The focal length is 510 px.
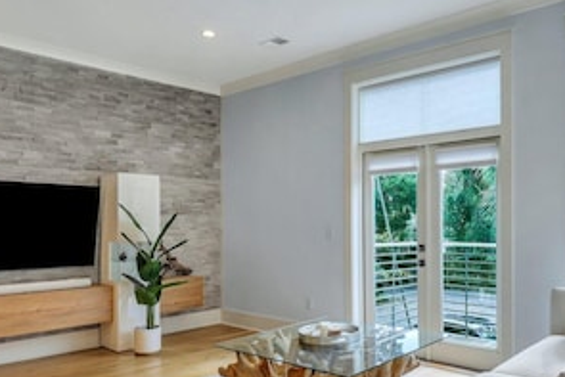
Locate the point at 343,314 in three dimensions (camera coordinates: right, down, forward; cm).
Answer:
(62, 125, 488)

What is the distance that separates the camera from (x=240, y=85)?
20.3ft

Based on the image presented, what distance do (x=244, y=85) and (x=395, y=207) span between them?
2.47m

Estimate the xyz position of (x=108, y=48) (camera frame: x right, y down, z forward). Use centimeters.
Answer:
(-161, -131, 519)

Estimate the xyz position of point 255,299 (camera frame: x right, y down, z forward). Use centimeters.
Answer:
(-28, 130, 589)

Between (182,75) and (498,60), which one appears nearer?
(498,60)

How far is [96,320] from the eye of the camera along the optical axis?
16.5 ft

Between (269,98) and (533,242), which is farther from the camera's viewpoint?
(269,98)

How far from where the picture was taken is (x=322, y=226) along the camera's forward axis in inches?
205

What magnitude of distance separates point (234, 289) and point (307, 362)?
11.6ft

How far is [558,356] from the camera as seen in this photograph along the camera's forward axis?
2.62 m

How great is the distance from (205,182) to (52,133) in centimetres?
177

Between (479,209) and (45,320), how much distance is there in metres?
3.91

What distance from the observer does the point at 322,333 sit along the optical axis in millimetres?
3132

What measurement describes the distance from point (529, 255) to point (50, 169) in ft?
14.3

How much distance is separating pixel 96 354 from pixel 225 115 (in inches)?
121

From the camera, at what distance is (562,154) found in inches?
136

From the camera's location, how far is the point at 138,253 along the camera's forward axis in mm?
5155

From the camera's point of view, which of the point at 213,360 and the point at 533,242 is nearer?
the point at 533,242

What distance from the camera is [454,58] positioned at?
13.7 ft

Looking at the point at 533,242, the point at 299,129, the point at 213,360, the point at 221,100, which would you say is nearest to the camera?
the point at 533,242

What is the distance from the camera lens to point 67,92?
5.31 m

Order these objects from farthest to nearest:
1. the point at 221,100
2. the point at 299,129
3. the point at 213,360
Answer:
1. the point at 221,100
2. the point at 299,129
3. the point at 213,360
